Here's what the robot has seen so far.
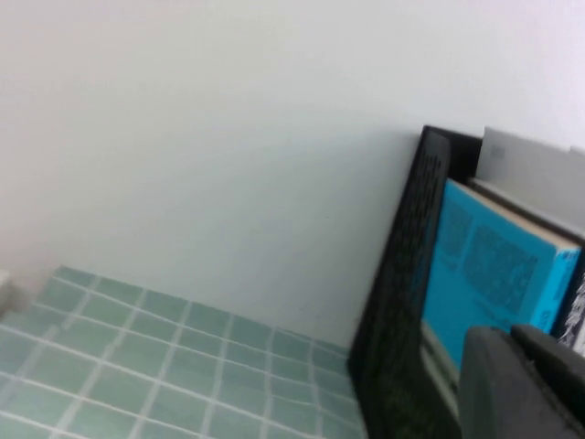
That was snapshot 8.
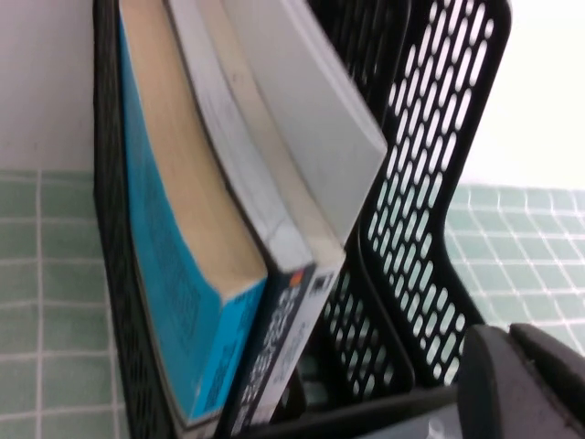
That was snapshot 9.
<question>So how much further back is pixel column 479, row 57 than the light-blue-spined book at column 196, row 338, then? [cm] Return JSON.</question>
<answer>{"estimate_cm": 19.2}</answer>
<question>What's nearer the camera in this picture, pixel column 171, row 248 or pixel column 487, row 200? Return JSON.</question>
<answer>{"estimate": "pixel column 171, row 248"}</answer>
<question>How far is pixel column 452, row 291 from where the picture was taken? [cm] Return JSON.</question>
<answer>{"estimate_cm": 45.7}</answer>
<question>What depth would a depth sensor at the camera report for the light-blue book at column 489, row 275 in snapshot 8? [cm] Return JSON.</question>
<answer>{"estimate_cm": 37.9}</answer>
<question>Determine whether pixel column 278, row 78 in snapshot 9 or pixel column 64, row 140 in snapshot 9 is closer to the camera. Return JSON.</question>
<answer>{"estimate": "pixel column 278, row 78 in snapshot 9"}</answer>
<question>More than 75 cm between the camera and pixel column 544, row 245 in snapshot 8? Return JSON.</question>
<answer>{"estimate": false}</answer>
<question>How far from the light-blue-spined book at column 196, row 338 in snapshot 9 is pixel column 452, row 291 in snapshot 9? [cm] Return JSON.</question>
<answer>{"estimate_cm": 29.1}</answer>
